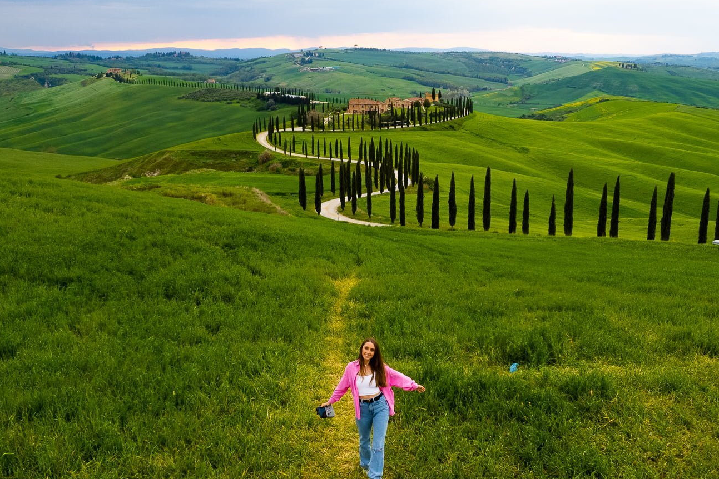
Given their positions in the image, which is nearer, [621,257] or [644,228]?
[621,257]

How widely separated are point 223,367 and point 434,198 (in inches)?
2362

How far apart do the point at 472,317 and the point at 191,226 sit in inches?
625

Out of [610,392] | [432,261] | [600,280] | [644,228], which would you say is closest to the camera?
[610,392]

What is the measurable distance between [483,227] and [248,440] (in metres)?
64.8

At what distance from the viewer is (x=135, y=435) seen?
11.5m

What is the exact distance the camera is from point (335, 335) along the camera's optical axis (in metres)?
18.4

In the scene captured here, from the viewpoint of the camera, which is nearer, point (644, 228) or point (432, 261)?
point (432, 261)

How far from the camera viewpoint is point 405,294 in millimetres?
22509

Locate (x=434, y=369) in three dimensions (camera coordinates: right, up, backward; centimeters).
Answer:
(191, -327, -1418)

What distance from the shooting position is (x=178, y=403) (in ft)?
42.2

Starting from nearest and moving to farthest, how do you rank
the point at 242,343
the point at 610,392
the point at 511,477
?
the point at 511,477, the point at 610,392, the point at 242,343

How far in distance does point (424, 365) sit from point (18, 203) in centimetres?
2272

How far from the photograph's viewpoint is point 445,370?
14045 mm

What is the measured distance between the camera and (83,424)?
11650 millimetres

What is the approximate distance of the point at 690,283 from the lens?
26171 mm

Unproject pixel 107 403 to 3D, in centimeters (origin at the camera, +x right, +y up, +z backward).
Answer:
(-514, -344, -1246)

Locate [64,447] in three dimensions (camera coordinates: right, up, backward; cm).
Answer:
(-521, -376, -1080)

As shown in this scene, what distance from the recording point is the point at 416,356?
52.9ft

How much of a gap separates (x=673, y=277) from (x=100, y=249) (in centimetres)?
2643

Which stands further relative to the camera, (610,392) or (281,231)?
(281,231)

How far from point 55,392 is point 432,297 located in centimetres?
1303

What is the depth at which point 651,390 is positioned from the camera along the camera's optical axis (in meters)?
13.2
